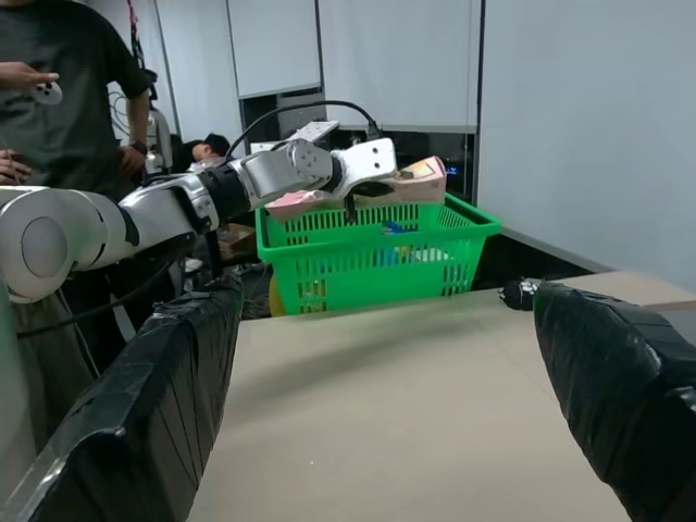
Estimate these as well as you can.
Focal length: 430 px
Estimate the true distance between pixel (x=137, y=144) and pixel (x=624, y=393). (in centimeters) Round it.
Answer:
141 cm
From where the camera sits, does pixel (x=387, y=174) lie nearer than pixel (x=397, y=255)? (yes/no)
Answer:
yes
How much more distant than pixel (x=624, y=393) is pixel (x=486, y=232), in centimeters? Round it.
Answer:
65 cm
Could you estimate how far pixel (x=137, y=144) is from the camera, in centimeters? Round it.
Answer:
126 cm
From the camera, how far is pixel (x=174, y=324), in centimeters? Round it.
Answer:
7 cm
